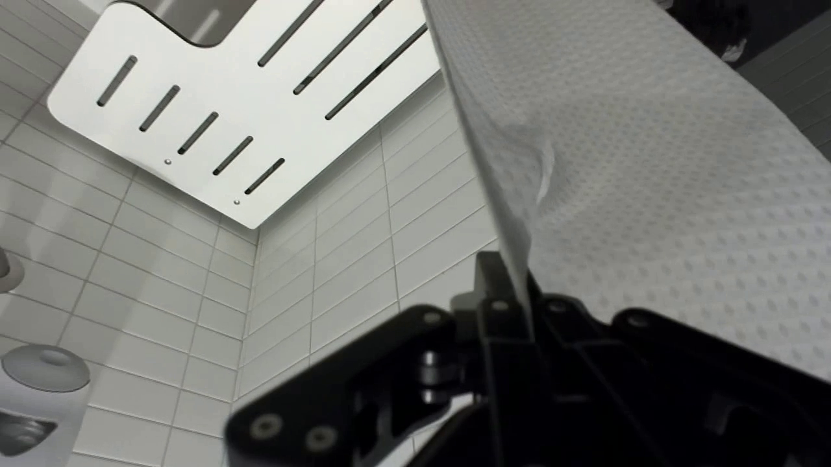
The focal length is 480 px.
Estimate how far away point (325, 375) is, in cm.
9.6
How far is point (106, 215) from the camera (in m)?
1.052
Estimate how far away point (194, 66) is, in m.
0.977
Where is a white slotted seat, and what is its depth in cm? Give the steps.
Pixel: (195, 111)
Edges: (51, 114), (387, 114)
Apparent size = 387 - 51 = 336 px
Real size ≈ 72.7 cm
Depth = focal length * real size / apparent size = 480 * 72.7 / 336 = 103.9 cm
